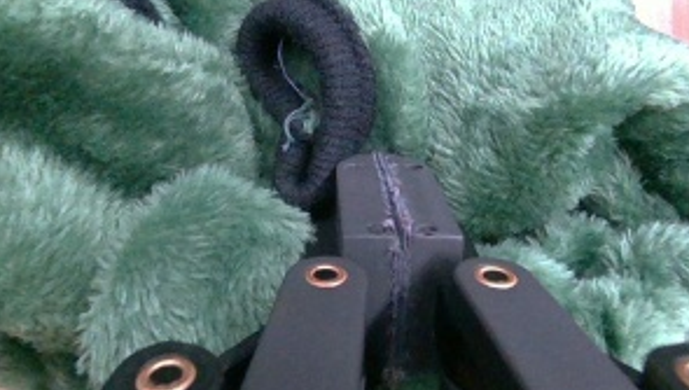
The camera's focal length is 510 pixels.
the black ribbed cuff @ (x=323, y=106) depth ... 9.9 cm.
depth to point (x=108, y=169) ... 8.6 cm.
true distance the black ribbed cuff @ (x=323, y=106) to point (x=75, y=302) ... 5.5 cm.
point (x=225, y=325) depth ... 8.2 cm.
